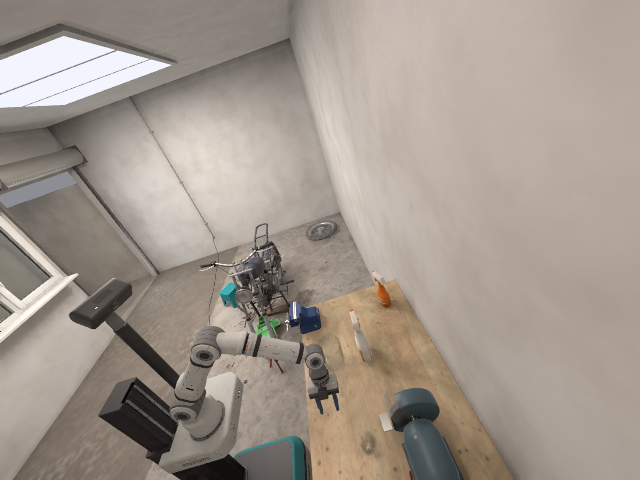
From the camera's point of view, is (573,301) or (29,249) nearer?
(573,301)

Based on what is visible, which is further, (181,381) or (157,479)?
(157,479)

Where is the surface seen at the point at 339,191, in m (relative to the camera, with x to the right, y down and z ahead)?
(0.272, -0.676, 3.645)

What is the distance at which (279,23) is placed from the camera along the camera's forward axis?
8.800ft

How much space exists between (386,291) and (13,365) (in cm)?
366.6

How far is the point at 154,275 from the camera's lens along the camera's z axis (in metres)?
4.944

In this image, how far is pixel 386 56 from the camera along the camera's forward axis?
29.07 inches

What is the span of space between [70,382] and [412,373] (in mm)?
3874

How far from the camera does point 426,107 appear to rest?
2.015 ft

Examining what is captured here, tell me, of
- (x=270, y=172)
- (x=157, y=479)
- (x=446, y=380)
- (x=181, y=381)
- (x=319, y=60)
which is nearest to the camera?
(x=181, y=381)

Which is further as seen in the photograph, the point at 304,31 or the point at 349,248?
the point at 349,248

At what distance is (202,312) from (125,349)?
3.362 ft

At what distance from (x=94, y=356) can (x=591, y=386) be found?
4589mm

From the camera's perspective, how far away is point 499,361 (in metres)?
0.666

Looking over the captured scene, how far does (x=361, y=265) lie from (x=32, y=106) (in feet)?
11.951

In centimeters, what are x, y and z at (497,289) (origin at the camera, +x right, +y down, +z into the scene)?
(38.6, 10.8, 56.9)

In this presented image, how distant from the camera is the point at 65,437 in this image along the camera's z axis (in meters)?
2.518

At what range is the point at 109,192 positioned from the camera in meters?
4.227

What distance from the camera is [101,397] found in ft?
9.207

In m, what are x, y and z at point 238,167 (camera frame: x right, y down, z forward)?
(-1.332, -1.185, 4.276)

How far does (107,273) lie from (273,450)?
196.53 inches

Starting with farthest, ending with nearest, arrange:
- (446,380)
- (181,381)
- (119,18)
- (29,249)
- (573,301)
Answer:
(29,249), (119,18), (446,380), (181,381), (573,301)

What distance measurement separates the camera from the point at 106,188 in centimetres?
419.2
